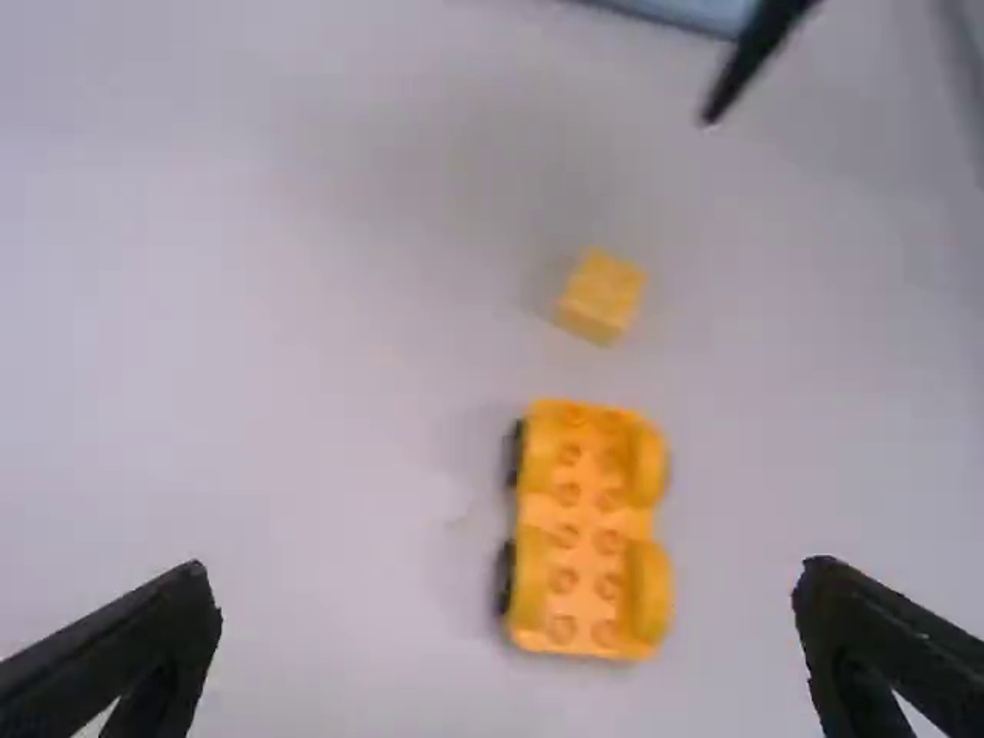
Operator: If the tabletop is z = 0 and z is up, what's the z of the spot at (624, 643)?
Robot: 0.021m
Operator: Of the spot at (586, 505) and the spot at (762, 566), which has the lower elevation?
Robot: the spot at (762, 566)
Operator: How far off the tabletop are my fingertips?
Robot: 0.140m
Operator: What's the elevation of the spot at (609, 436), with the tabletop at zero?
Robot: 0.022m
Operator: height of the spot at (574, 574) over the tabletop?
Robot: 0.024m
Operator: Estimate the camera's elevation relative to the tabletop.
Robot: 0.238m
